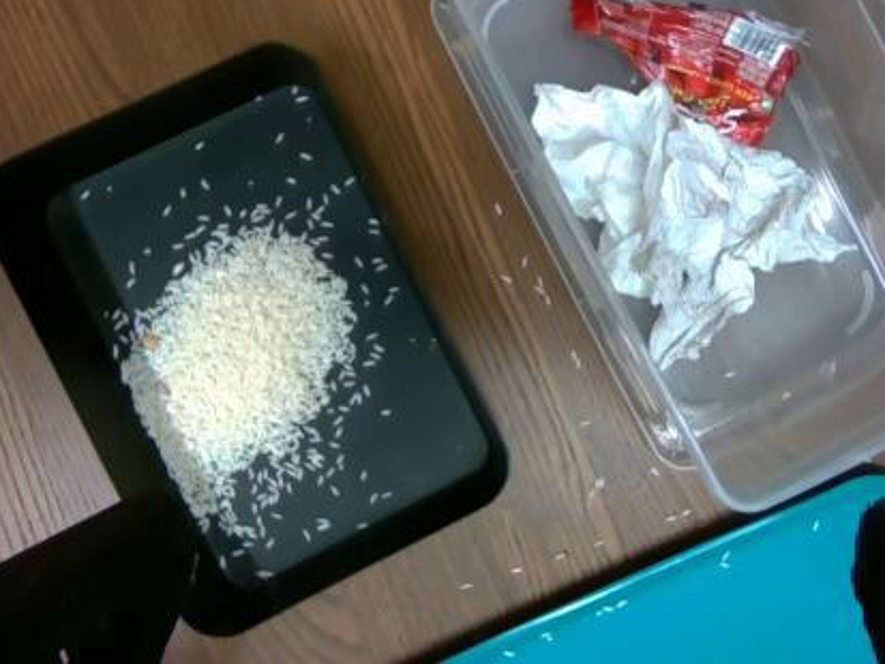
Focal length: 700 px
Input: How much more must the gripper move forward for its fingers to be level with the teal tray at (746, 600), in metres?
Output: 0.218
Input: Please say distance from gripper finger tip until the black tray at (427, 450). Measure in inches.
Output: 12.6
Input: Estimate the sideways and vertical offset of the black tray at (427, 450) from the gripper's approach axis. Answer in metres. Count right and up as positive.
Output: (-0.058, -0.193)
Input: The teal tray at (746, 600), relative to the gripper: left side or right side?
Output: right
